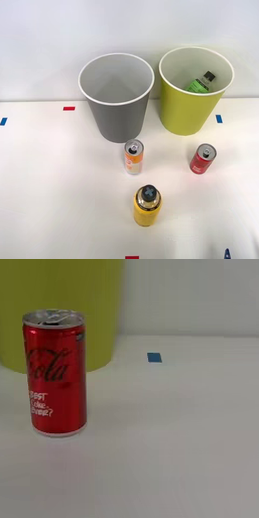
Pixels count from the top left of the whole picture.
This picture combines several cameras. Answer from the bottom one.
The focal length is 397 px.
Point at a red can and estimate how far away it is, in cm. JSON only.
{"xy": [54, 374], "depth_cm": 32.9}
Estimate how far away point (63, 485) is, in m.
0.31
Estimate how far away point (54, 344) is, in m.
0.32
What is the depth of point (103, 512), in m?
0.28
